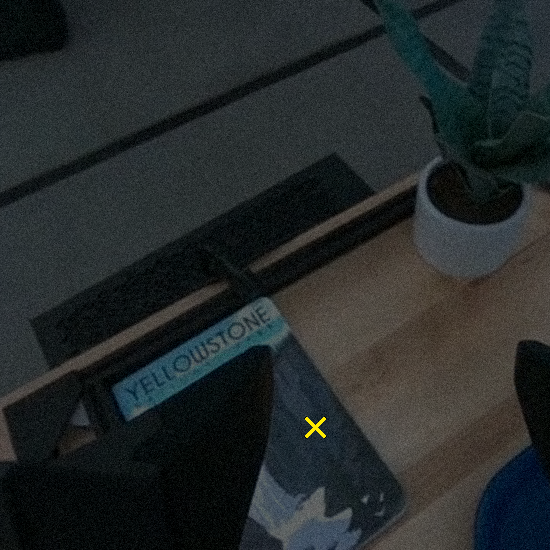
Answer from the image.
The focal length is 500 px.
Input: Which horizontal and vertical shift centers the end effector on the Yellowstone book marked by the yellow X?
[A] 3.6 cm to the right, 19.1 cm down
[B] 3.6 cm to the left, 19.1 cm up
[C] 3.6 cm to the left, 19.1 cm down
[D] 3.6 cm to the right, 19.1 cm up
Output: C
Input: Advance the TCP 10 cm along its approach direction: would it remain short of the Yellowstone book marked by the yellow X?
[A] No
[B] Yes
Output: B
